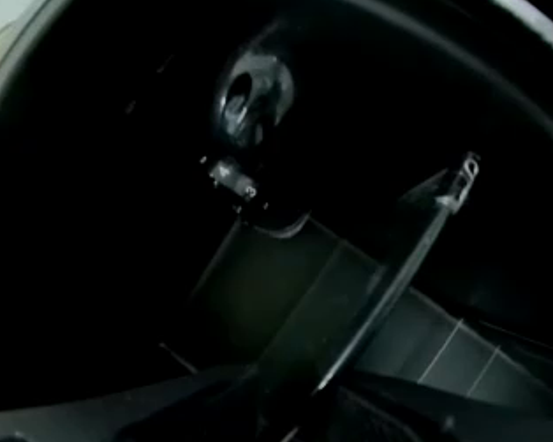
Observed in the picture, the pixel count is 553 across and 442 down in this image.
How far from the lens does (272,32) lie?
0.079m

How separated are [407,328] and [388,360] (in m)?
0.050

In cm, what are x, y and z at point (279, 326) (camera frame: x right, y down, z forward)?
(0.3, 13.2, 31.7)

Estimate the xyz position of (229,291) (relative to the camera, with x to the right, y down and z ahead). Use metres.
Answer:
(-0.060, 0.090, 0.332)

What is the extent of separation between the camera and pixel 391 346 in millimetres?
310

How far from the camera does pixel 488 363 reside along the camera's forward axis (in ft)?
0.930

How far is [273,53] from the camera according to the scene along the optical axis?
0.086 meters

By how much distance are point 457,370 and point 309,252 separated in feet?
0.878

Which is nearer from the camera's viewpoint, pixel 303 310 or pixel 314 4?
pixel 314 4

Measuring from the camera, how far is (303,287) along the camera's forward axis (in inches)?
12.58

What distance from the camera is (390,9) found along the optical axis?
5.1 cm

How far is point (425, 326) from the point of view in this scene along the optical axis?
307 millimetres

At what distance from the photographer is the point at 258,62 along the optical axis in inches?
3.44

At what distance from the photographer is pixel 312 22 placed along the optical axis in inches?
2.61

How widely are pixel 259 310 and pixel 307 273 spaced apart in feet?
0.252

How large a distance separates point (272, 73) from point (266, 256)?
0.260 metres

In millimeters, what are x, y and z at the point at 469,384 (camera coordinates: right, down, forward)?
(271, 228, 282)

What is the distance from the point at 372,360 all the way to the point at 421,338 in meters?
0.072
